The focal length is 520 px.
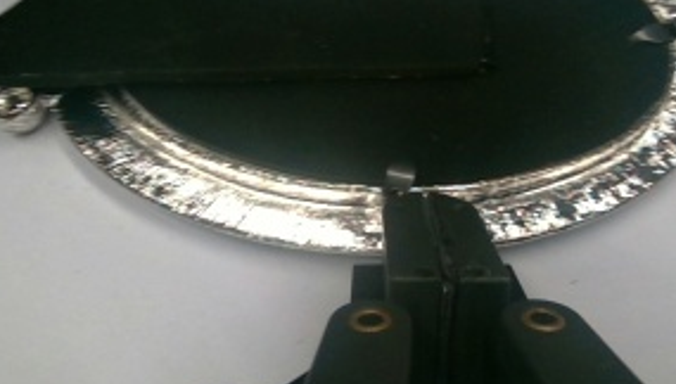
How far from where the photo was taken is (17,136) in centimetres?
13.2

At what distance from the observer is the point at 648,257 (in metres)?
0.111

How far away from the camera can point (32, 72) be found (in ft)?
0.375

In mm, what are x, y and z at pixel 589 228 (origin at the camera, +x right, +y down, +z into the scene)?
(52, 8, 102)

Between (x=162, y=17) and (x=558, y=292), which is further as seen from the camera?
(x=162, y=17)

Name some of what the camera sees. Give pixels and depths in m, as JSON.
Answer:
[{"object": "small silver ball", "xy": [13, 105], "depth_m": 0.123}]

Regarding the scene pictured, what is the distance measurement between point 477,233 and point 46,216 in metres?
0.098

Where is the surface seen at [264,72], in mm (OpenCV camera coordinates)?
(-17, -28, 124)

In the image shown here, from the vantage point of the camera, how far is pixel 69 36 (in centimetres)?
12.8

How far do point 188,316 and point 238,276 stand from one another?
0.042ft

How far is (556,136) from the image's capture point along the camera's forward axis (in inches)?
4.29

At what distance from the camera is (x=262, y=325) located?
107 mm

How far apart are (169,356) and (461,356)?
62 millimetres

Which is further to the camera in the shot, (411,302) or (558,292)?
(558,292)

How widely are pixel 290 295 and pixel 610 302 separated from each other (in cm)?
6.8

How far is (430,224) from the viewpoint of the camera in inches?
3.35

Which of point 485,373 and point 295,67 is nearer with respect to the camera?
point 485,373

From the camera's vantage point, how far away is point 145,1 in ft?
0.472
